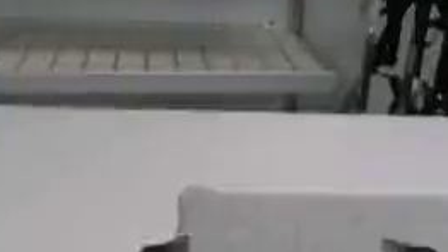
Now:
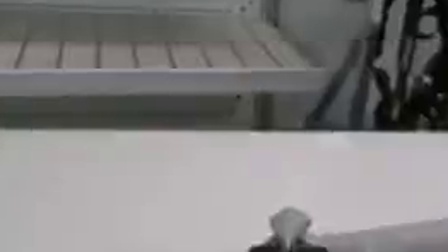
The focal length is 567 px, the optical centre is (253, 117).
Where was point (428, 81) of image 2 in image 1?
[429, 83]
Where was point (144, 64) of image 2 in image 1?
[183, 67]
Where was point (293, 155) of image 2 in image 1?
[287, 127]
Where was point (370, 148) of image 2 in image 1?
[348, 124]
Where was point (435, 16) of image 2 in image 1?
[438, 28]
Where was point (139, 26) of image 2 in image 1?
[182, 38]
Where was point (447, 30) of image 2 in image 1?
out of view
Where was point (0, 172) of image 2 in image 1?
[77, 132]
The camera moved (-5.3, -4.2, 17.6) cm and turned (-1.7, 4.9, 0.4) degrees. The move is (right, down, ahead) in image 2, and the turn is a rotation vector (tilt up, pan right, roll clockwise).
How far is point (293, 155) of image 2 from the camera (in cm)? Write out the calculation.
Match in image 1: (287, 127)
Lens distortion: small
Without the rotation = (287, 127) rotated by (1.7, -4.9, -0.4) degrees = (238, 110)
Shift in x = 238 - 293 = -55 px
Pixels from centre = 238 - 253 = -15 px
Depth = (focal length * move right - pixels from centre * move ahead) / shift = (567 * (-5.3) - (-15) * 17.6) / (-55) = (-3005.1 - (-264)) / (-55) = -2741.1 / (-55) = 49.8 cm
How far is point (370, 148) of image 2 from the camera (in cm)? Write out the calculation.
Match in image 1: (348, 124)
Lens distortion: small
Without the rotation = (348, 124) rotated by (1.7, -4.9, -0.4) degrees = (299, 107)
Shift in x = 299 - 370 = -71 px
Pixels from centre = 299 - 253 = 46 px
Depth = (focal length * move right - pixels from centre * move ahead) / shift = (567 * (-5.3) - 46 * 17.6) / (-71) = (-3005.1 - 809.6) / (-71) = -3814.7 / (-71) = 53.7 cm
